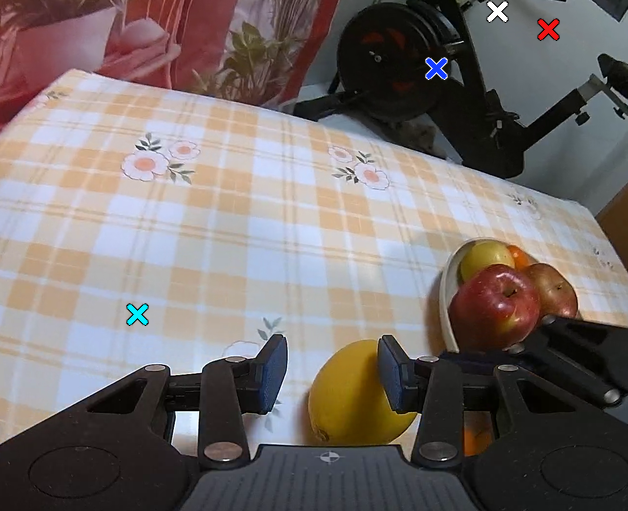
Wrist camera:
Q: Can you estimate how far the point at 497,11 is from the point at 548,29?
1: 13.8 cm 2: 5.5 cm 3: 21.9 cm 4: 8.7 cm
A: 3
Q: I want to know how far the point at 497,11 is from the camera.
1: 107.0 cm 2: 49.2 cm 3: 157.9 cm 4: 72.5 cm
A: 1
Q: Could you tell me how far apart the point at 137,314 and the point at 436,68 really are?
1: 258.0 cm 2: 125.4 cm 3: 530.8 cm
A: 2
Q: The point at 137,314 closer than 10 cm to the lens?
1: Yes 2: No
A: 2
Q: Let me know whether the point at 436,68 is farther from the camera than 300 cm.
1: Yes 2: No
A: 2
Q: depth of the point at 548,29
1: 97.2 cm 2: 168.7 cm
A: 1
